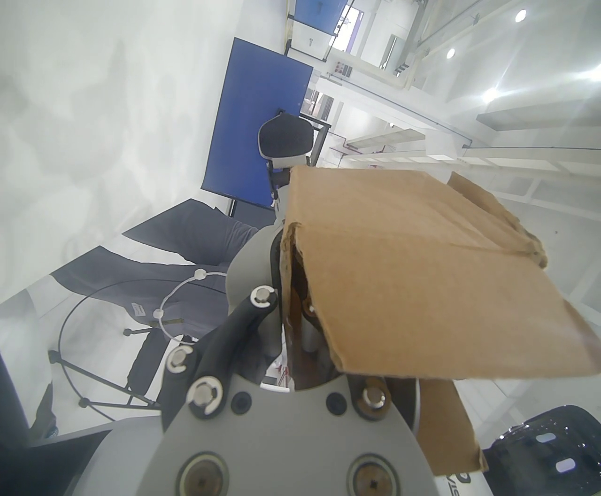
Work out how far pixel (100, 207) is from the camera's viewpoint.
232 millimeters from the camera.
From this vantage point, how far off is pixel (233, 68)?
Roughly 582 millimeters from the viewpoint.
How do pixel (430, 80) and pixel (78, 229) compare, which is closer to the camera?
Pixel (78, 229) is the nearer one.
